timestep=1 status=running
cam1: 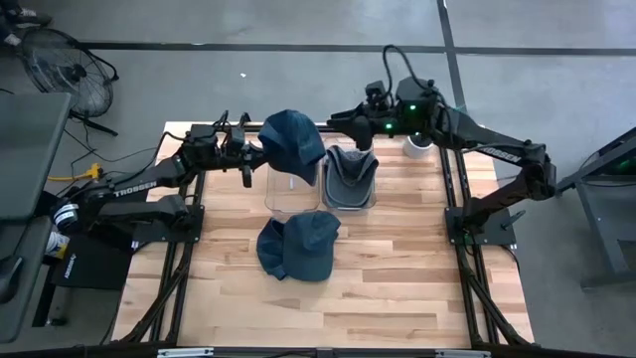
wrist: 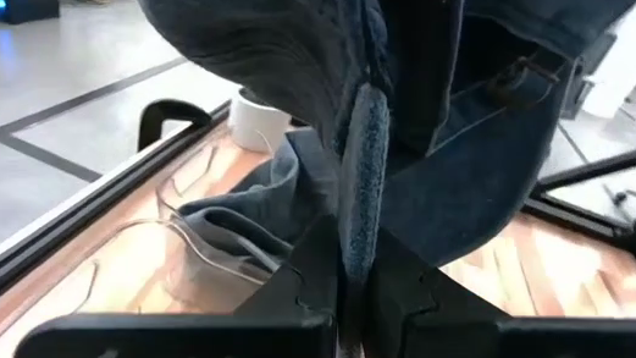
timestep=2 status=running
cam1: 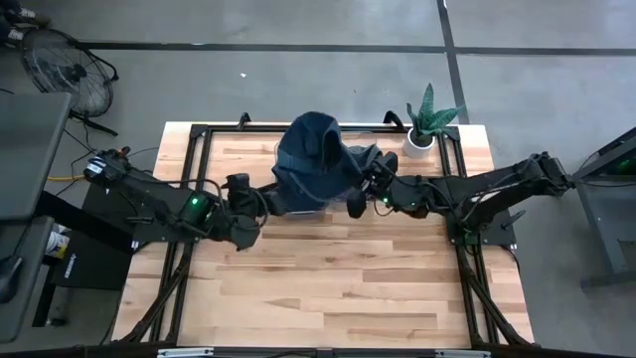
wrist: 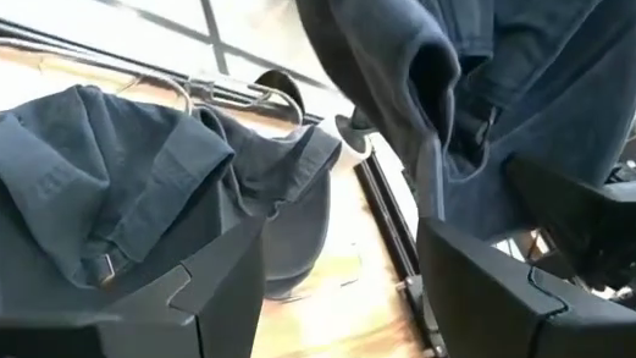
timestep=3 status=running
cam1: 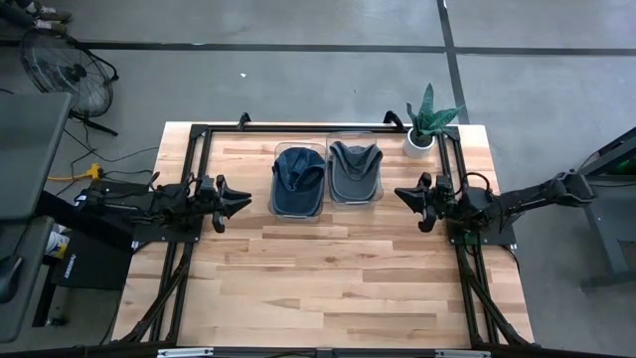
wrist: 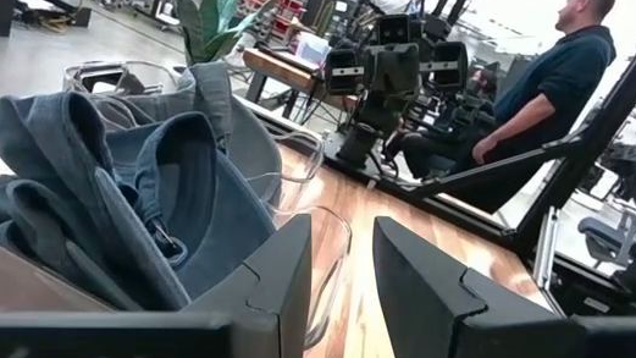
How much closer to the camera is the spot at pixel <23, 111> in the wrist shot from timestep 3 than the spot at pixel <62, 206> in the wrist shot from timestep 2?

6.8 cm

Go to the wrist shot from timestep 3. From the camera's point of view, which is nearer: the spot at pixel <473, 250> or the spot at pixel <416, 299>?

the spot at pixel <416, 299>

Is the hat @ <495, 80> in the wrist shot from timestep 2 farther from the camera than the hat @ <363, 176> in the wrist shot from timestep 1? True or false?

true

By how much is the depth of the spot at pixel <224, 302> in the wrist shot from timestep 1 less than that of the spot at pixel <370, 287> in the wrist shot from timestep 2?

31.2 cm

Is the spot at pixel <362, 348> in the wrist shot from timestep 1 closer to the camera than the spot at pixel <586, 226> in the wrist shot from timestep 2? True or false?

true

